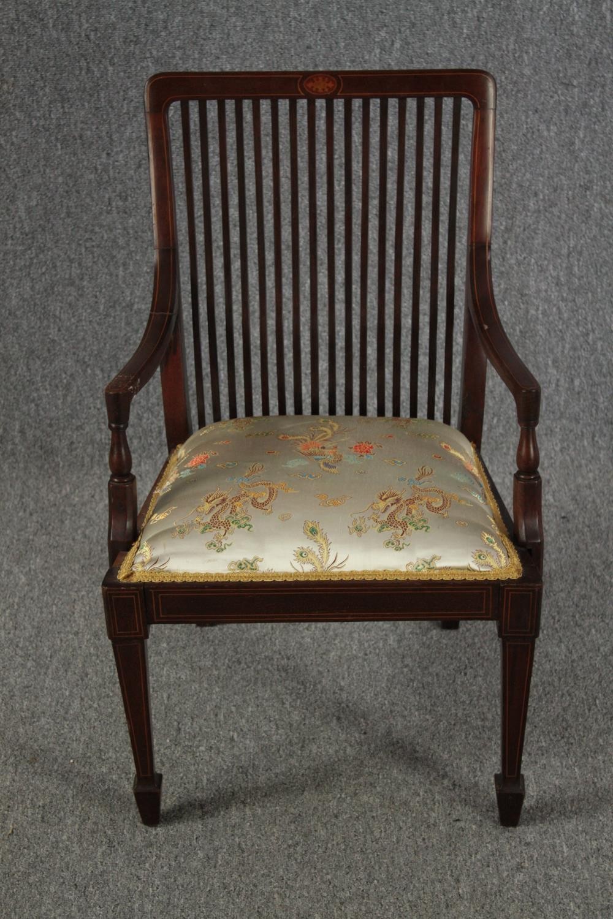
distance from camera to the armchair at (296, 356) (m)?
2.35 m
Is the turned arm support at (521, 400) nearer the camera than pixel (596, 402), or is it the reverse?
the turned arm support at (521, 400)
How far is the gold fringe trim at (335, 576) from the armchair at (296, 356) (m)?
0.47 m
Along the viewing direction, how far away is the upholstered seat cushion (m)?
2.03 m
